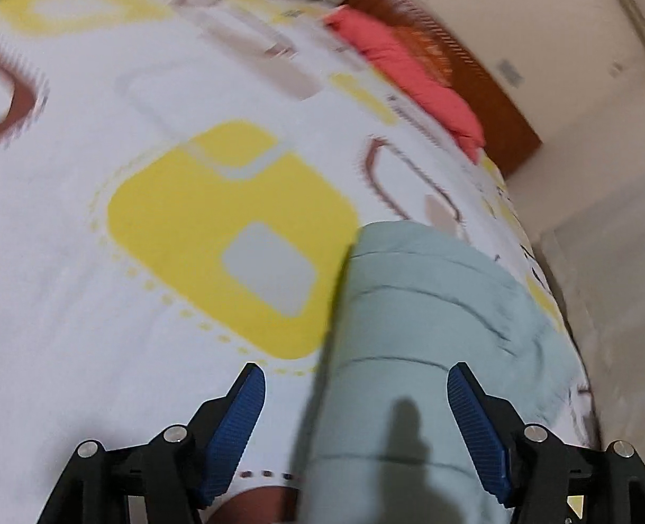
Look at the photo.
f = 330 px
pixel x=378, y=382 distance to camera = 0.15 metres
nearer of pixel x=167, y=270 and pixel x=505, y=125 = Pixel x=167, y=270
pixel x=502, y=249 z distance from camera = 0.75 metres
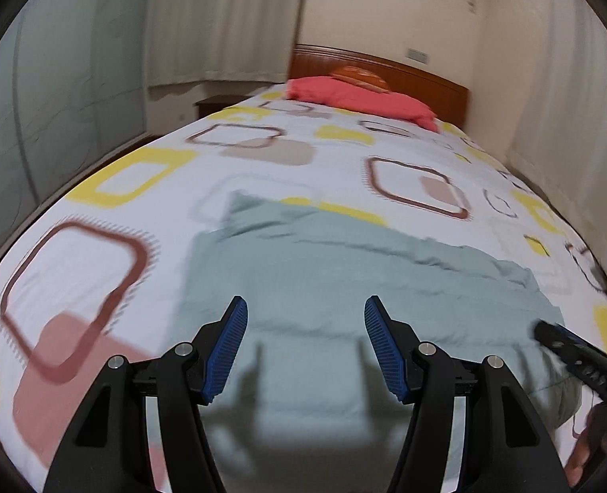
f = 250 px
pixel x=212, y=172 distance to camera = 0.41 metres
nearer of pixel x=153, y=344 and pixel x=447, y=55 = Pixel x=153, y=344
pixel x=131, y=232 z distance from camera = 0.27 metres
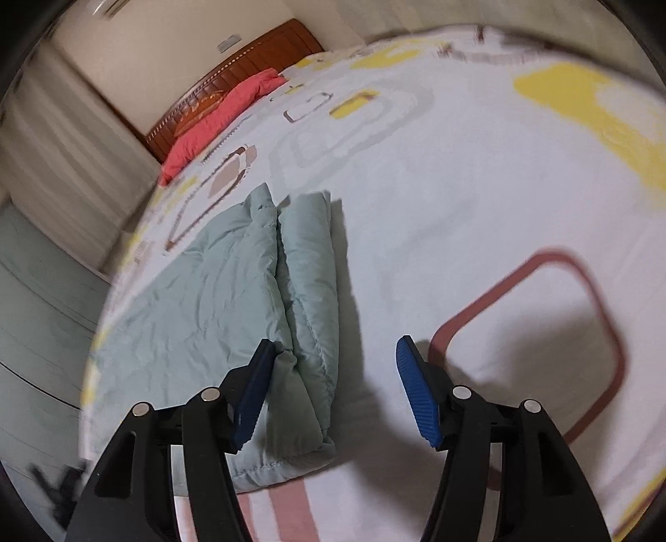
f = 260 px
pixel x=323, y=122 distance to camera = 0.35 metres
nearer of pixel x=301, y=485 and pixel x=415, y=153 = Pixel x=301, y=485
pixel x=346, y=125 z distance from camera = 0.30 metres
